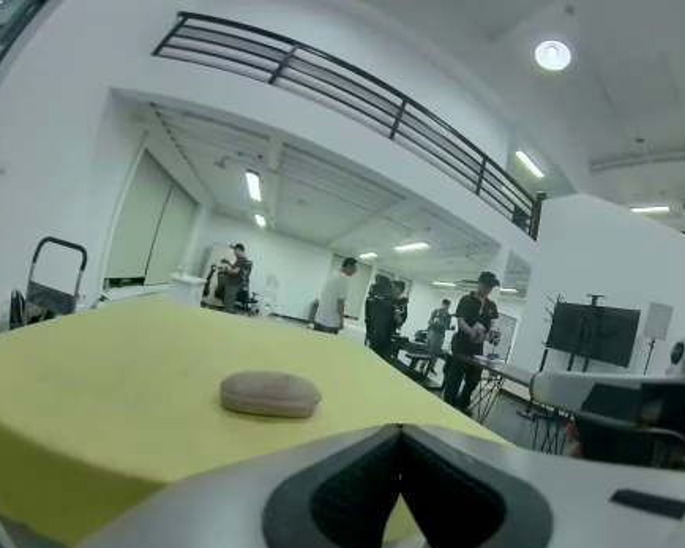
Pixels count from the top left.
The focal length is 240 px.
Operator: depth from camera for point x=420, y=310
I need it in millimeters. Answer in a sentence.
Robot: Point x=420, y=310 sits 5420 mm from the camera.
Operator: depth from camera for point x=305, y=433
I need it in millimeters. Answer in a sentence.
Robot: Point x=305, y=433 sits 315 mm from the camera.
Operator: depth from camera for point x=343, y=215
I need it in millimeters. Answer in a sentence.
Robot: Point x=343, y=215 sits 4746 mm from the camera.
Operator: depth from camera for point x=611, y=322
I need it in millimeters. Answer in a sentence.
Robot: Point x=611, y=322 sits 1621 mm from the camera.
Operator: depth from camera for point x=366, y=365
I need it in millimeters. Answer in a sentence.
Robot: Point x=366, y=365 sits 793 mm from the camera.
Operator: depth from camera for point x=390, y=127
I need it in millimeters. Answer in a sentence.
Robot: Point x=390, y=127 sits 2732 mm from the camera.
